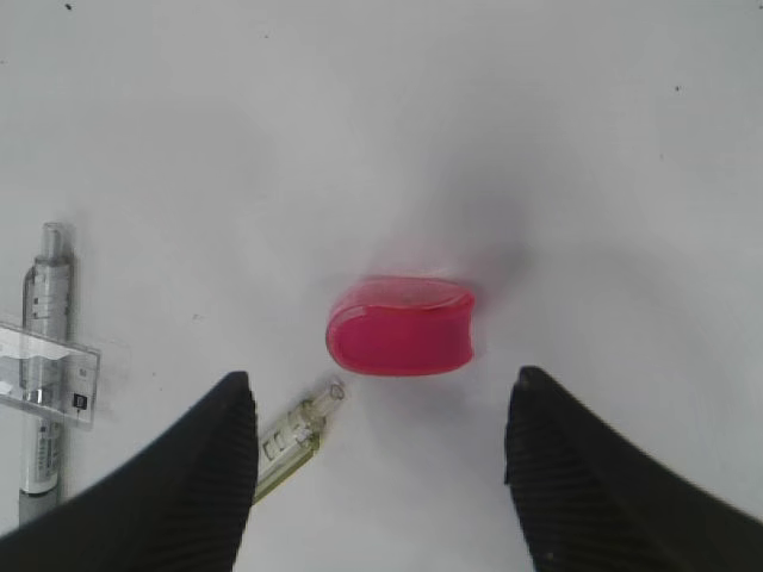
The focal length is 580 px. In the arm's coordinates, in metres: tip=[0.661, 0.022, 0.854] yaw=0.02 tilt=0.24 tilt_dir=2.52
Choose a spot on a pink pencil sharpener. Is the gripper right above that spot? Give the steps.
Pink pencil sharpener: pixel (402, 325)
Spot straight below the gripper: (398, 331)
Error right in the image ≈ 0.001 m
Error up in the image ≈ 0.002 m
Image right, in the arm's axes = (cos(yaw), sin(yaw)) = (cos(0.02), sin(0.02)) = (1.000, 0.020)
Image up, in the arm's axes = (-sin(yaw), cos(yaw)) = (-0.020, 1.000)
Move = error right × image right + error up × image up = 0.001 × (1.000, 0.020) + 0.002 × (-0.020, 1.000) = (0.001, 0.002) m
Target = tip + move = (0.661, 0.022) + (0.001, 0.002) = (0.662, 0.024) m
Length of the move = √(0.001² + 0.002²) = 0.002 m
Lined up (within 0.02 m)? 0.002 < 0.02, so yes
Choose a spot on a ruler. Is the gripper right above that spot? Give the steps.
Ruler: pixel (48, 371)
Spot straight below the gripper: (398, 331)
Error right in the image ≈ -0.120 m
Error up in the image ≈ -0.031 m
Image right, in the arm's axes = (cos(yaw), sin(yaw)) = (cos(0.02), sin(0.02)) = (1.000, 0.020)
Image up, in the arm's axes = (-sin(yaw), cos(yaw)) = (-0.020, 1.000)
Move = error right × image right + error up × image up = -0.120 × (1.000, 0.020) + (-0.031) × (-0.020, 1.000) = (-0.119, -0.033) m
Target = tip + move = (0.661, 0.022) + (-0.119, -0.033) = (0.542, -0.011) m
Length of the move = √((-0.119)² + (-0.033)²) = 0.123 m
Lined up (within 0.02 m)? 0.123 ≥ 0.02, so no
